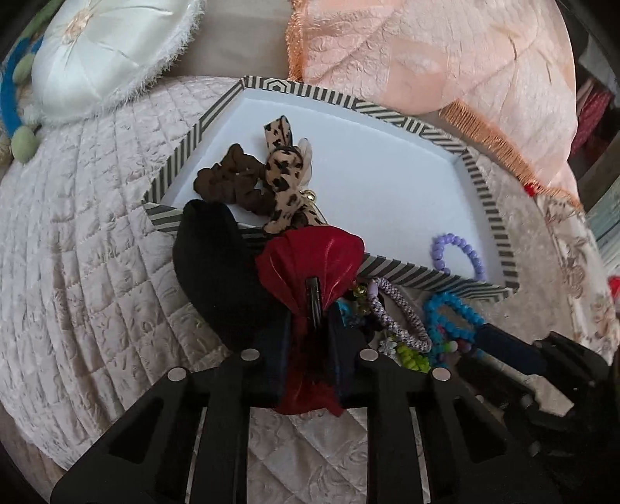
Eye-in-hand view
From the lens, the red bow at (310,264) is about 11 cm away.
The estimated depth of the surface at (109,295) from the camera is 13 cm.
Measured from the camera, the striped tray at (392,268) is 15 cm away.
